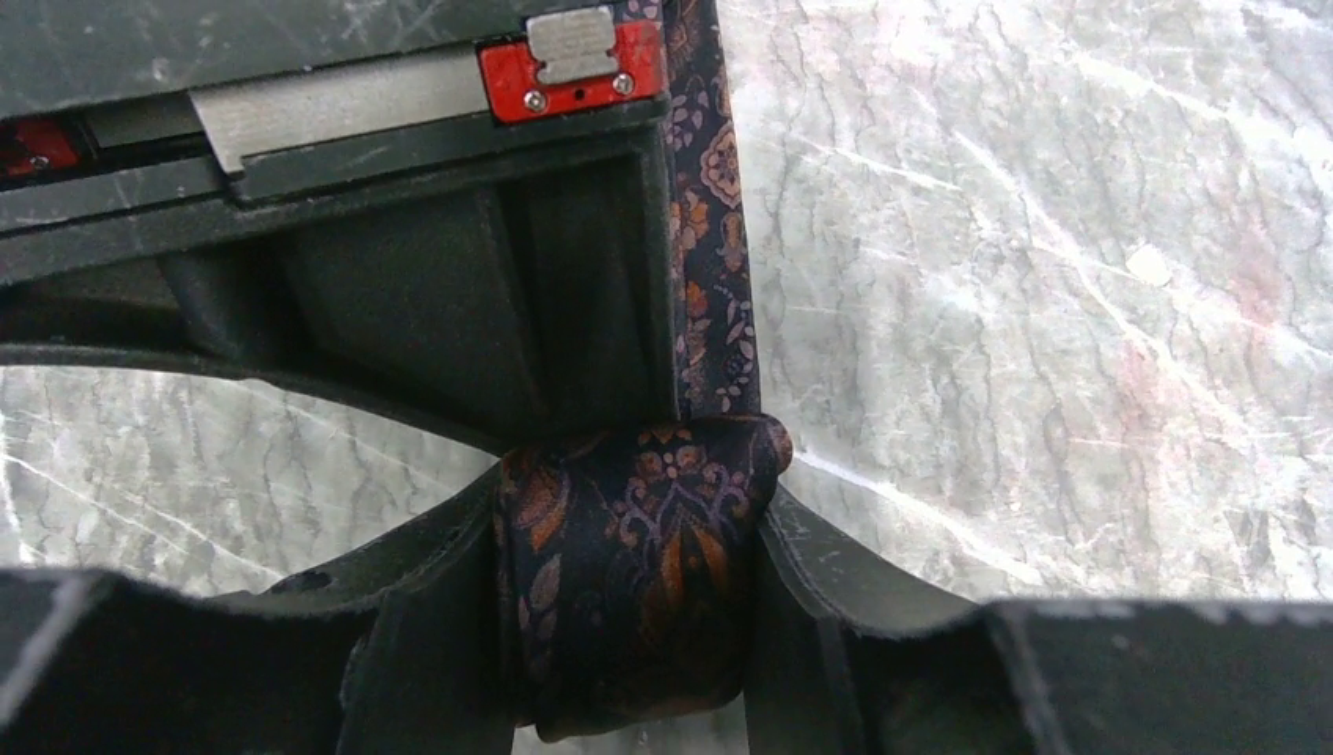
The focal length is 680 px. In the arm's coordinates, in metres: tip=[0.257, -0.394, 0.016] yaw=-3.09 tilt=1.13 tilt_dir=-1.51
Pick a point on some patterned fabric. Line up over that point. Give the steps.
Patterned fabric: pixel (626, 507)
Spot straight below the gripper: (637, 461)
Gap right in the image ≈ 0.001 m
Gap up in the image ≈ -0.012 m
Image right, in the arm's axes = (cos(yaw), sin(yaw)) = (cos(-3.09), sin(-3.09)) = (-0.999, -0.052)
Image up, in the arm's axes = (-sin(yaw), cos(yaw)) = (0.052, -0.999)
Move = gap right * image right + gap up * image up = 0.001 * (-0.999, -0.052) + (-0.012) * (0.052, -0.999) = (-0.002, 0.012) m
New position = tip + move = (0.257, -0.394) + (-0.002, 0.012) = (0.255, -0.382) m
Length of the move = sqrt((-0.002)^2 + 0.012^2) = 0.012 m
Lined up before moving (within 0.02 m)? 0.012 < 0.02, so yes
